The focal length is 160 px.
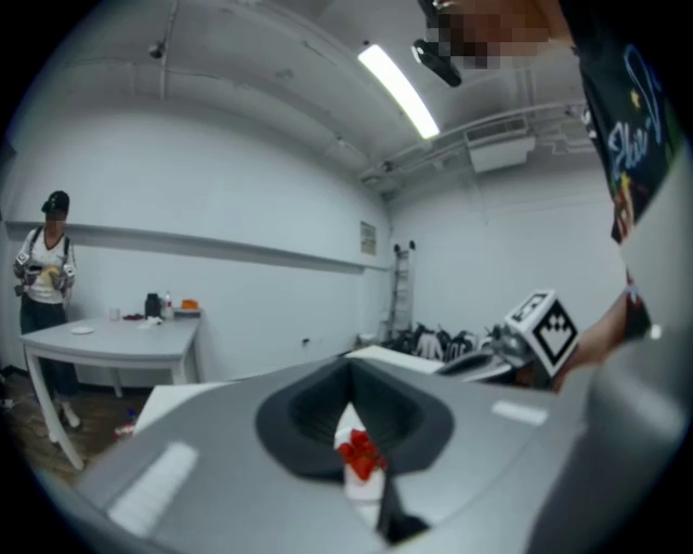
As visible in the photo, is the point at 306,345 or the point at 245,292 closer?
the point at 245,292

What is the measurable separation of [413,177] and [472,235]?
1684 millimetres

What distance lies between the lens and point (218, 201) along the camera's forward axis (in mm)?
1253

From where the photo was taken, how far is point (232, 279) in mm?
1430

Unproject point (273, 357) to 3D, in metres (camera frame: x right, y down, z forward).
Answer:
(-0.857, 0.938, 1.670)

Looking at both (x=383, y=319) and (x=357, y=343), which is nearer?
(x=357, y=343)

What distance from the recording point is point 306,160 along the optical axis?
6.471 feet

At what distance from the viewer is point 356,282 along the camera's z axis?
268.8 centimetres

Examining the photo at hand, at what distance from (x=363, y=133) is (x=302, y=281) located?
92.73 inches

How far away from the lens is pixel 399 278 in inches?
121.44

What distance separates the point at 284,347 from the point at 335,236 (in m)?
1.62

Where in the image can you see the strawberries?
(360,456)

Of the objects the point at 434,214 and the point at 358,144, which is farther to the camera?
the point at 434,214

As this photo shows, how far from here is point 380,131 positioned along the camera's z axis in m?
1.93

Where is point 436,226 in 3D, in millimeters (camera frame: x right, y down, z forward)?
(1569, -879, 2618)

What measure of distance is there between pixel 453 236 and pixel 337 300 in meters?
2.16

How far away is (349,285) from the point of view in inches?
100.92

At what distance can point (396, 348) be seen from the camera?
6.768 feet
